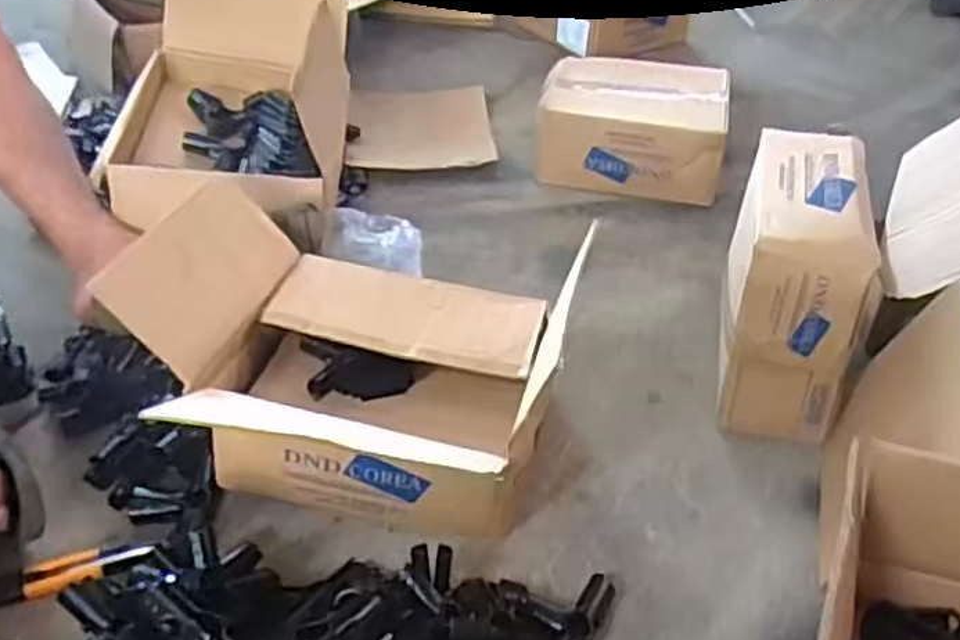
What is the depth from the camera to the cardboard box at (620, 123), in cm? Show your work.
Edges: (536, 131), (728, 131)
Real size parallel to the image plane ≈ 35.6 cm
Apparent size = 728 - 536 = 192 px
Focal length ≈ 890 px
Depth = focal length × real size / apparent size = 890 × 35.6 / 192 = 165.0 cm
